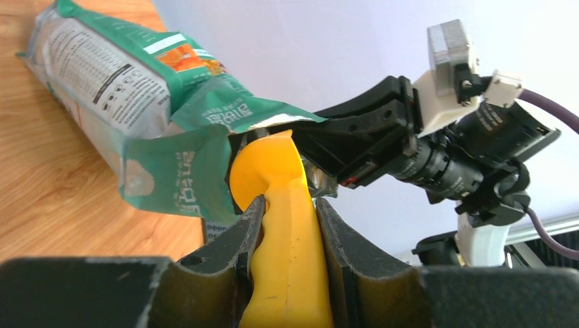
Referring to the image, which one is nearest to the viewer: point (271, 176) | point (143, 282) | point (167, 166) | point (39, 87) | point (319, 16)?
point (143, 282)

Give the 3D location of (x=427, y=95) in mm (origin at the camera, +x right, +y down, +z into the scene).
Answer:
(108, -58, 239)

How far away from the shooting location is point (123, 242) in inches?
14.97

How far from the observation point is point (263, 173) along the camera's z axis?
0.532 feet

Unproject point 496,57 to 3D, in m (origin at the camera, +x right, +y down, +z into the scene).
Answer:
(0.457, -0.249, 0.661)

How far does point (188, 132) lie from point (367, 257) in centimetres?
17.6

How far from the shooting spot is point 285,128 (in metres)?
0.27

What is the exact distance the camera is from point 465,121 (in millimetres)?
271

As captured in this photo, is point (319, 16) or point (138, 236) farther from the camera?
point (319, 16)

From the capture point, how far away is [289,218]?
4.33 inches

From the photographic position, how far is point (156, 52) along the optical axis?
0.32 meters

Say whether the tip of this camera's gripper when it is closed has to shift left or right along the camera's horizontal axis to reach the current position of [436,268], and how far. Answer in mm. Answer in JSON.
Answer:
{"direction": "right", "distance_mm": 18}

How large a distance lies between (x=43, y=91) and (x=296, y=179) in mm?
369

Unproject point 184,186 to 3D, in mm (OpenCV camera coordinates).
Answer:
(-87, 16, 233)

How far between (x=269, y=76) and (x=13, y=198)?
0.57 metres

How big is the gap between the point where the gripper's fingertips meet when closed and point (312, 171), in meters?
0.15

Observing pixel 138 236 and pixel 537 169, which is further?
pixel 537 169

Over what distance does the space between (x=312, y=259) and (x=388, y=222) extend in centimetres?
84.0

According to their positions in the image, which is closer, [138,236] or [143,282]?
[143,282]

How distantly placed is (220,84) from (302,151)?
98 millimetres

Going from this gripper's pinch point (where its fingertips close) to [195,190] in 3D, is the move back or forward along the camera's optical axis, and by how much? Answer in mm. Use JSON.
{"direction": "forward", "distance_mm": 77}

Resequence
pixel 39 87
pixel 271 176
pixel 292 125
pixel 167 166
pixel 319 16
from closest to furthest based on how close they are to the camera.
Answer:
pixel 271 176 < pixel 167 166 < pixel 292 125 < pixel 39 87 < pixel 319 16

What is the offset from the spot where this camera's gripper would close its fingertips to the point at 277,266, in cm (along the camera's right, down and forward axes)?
(-0.3, 1.0, -6.7)

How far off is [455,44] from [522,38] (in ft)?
2.02

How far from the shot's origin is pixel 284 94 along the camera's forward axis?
76.1 cm

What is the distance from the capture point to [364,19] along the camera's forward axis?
2.186ft

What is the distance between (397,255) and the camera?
0.89 m
